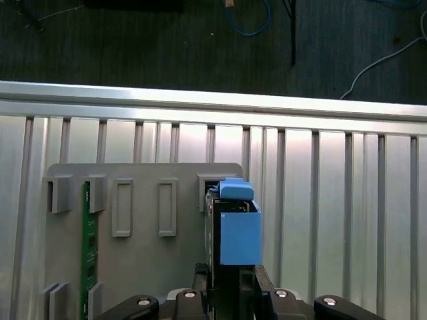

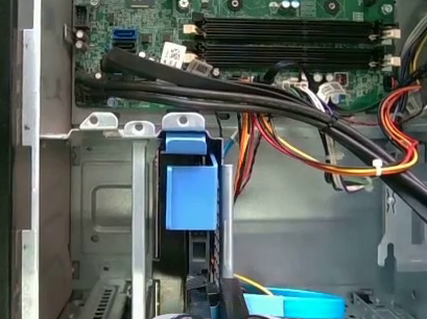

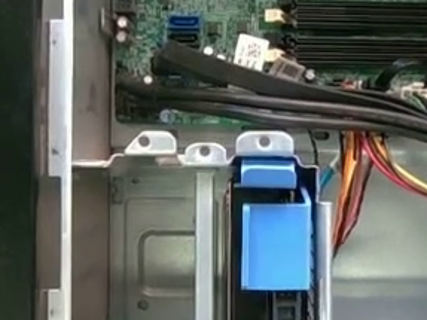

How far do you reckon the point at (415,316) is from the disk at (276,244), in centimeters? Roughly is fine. 19
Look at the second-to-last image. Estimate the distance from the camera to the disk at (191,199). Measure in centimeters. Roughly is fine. 17
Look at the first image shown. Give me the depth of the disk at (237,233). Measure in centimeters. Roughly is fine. 13
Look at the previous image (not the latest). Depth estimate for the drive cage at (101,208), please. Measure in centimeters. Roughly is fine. 32
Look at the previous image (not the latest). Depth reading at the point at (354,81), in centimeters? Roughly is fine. 32
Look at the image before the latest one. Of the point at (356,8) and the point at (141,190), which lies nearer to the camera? point at (141,190)
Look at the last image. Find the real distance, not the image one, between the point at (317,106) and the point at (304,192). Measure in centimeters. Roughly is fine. 7
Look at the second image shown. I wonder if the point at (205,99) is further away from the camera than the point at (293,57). No
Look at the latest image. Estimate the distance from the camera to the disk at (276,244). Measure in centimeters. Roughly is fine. 18
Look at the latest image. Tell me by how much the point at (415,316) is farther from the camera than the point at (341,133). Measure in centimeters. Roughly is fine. 7
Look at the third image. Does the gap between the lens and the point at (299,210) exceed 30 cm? No
